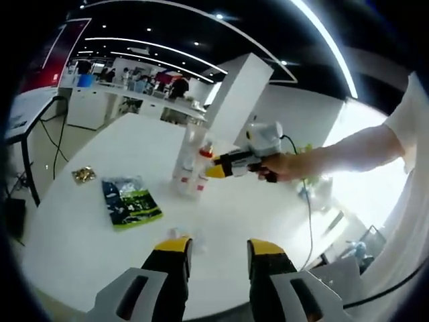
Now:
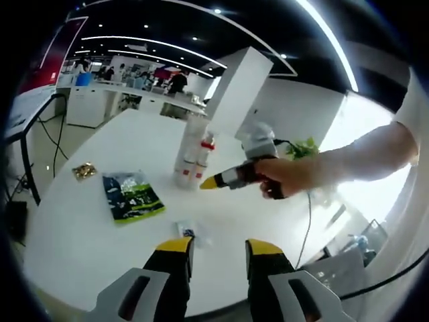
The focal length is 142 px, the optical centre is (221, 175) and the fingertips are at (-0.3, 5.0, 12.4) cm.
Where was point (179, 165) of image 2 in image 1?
[177, 172]
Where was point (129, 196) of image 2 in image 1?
[127, 201]
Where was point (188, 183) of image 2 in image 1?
[186, 190]
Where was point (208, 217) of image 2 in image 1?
[205, 223]
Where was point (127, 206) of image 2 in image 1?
[125, 211]
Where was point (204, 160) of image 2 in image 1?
[202, 169]
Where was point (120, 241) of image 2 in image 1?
[118, 246]
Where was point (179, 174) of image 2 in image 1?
[177, 181]
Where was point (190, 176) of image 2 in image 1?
[188, 184]
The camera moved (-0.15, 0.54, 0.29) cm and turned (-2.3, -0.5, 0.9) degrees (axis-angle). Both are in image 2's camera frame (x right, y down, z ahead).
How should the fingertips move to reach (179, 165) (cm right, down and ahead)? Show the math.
Match in image 1: (177, 172)
Lens distortion: small
With the camera's turn undone = (177, 172) rotated by (2.3, 0.5, -0.9) degrees = (178, 167)
Shift in y = 167 − 165 = 2 px, too small to triangulate
Estimated depth ≈ 35.5 cm
Right of the camera ≈ -10.8 cm
Down from the camera ≈ -2.6 cm
From the fingertips = (right, down, depth) − fingertips = (-10.8, -2.6, 35.5) − (-0.3, 5.0, 12.4) = (-10.5, -7.6, 23.1) cm
Between the fingers? no
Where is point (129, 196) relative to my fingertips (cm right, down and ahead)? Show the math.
Match in image 1: (127, 201)
Lens distortion: too large to triangulate
Estimated depth ≈ 25.9 cm
Right of the camera ≈ -20.0 cm
Down from the camera ≈ 4.5 cm
From the fingertips = (right, down, depth) − fingertips = (-20.0, 4.5, 25.9) − (-0.3, 5.0, 12.4) = (-19.7, -0.5, 13.5) cm
Between the fingers? no
